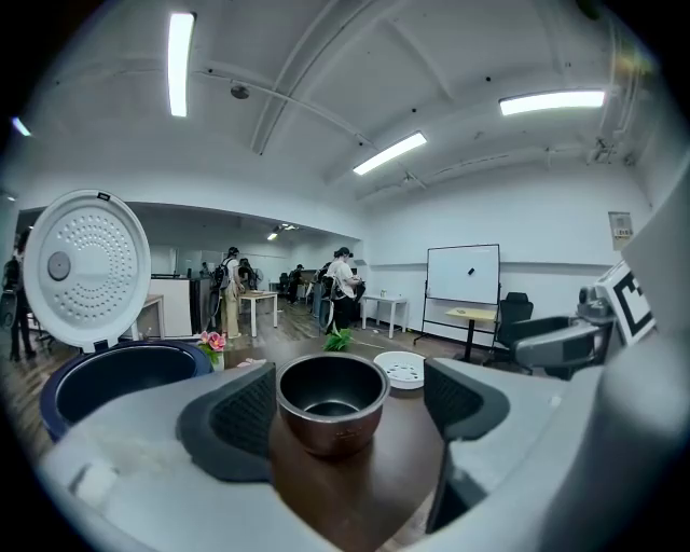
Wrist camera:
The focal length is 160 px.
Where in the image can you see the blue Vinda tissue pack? I don't see a blue Vinda tissue pack.
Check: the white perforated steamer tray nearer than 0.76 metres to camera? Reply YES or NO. YES.
